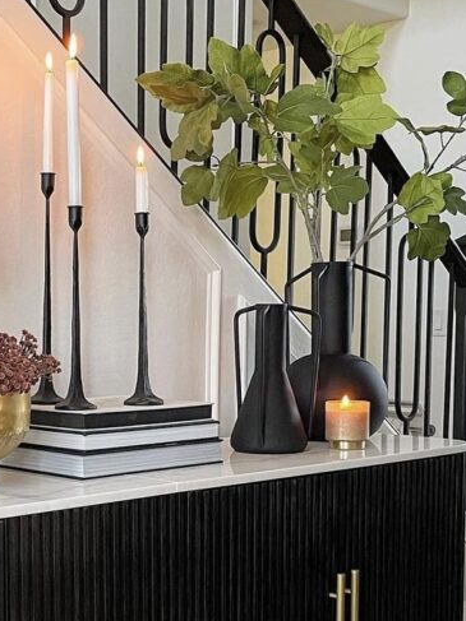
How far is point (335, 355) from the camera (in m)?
2.533
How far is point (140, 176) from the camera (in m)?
2.064
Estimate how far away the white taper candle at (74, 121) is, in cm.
199.4
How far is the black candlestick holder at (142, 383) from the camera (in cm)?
206.8
